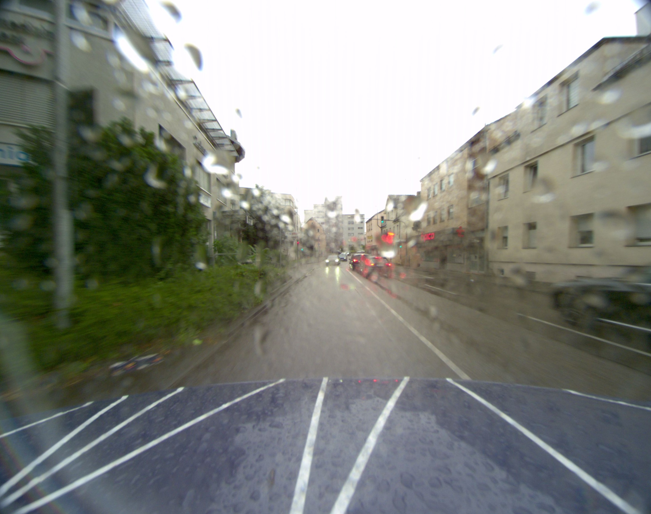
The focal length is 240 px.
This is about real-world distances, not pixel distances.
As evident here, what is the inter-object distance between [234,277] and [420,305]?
593cm

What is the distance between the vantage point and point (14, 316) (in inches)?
120

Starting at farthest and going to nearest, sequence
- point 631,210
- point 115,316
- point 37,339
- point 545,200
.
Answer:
1. point 545,200
2. point 631,210
3. point 115,316
4. point 37,339

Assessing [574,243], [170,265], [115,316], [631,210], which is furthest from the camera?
[574,243]

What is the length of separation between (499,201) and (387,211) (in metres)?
27.8

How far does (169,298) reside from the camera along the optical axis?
182 inches

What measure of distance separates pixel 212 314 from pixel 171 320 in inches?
28.4

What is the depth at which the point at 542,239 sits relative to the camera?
11.3 meters

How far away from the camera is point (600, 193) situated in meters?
8.83

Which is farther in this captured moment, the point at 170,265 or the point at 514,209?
the point at 514,209

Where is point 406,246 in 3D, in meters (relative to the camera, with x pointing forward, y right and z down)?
(30.74, 10.49, -1.30)

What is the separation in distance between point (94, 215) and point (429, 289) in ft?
36.4

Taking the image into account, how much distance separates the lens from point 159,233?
5.10m

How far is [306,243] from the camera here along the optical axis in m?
62.4

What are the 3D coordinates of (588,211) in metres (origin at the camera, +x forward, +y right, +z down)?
(9.26, 10.20, -1.76)

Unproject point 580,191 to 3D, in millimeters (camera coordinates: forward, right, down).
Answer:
(9574, 10242, -2601)

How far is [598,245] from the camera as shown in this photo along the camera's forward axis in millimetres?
8888

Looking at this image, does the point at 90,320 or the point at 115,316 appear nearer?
the point at 90,320

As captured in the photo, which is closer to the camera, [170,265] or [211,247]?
[170,265]

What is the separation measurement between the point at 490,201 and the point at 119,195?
58.6 ft

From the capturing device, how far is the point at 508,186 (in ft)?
46.5

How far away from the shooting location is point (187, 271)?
18.4 ft

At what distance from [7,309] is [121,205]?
2095mm
